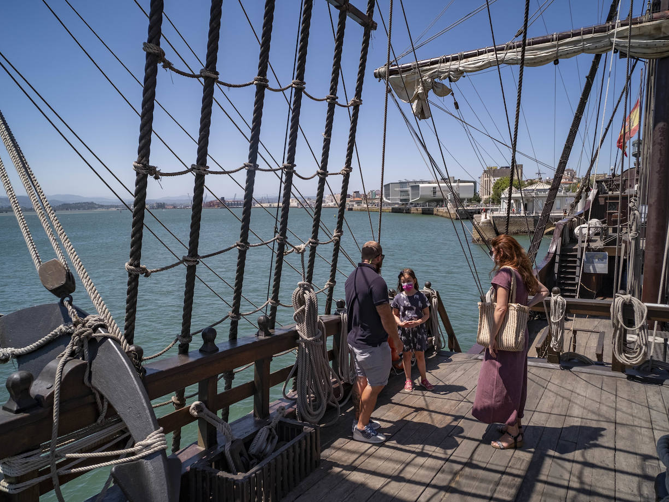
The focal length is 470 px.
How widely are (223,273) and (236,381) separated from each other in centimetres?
1350

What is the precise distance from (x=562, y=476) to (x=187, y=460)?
92.2 inches

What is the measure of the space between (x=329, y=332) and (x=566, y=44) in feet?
29.2

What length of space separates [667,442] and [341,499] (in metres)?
1.86

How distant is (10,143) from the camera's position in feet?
7.45

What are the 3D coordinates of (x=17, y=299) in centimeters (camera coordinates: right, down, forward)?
(-1127, 173, 1696)

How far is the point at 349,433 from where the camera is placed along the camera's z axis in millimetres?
3537

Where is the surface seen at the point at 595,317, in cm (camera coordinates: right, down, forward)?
(566, 144, 990)

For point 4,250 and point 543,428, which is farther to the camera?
point 4,250

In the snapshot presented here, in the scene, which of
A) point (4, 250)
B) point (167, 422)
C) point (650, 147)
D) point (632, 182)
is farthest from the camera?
point (4, 250)

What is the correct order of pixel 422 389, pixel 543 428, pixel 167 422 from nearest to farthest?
pixel 167 422 → pixel 543 428 → pixel 422 389

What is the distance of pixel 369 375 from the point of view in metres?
3.38

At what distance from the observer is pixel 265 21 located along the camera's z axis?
10.4ft

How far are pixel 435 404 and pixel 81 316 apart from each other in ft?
9.82

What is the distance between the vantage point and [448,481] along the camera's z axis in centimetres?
287

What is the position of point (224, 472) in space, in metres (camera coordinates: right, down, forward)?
(-0.58, 1.17, 2.49)

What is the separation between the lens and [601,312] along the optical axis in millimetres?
4835

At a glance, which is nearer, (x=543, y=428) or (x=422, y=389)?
(x=543, y=428)

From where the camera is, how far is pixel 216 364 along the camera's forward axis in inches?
111

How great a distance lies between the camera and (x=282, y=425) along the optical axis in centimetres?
313

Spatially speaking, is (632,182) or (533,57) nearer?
(533,57)

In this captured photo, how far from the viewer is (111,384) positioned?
2.06 metres

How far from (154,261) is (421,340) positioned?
90.2 ft
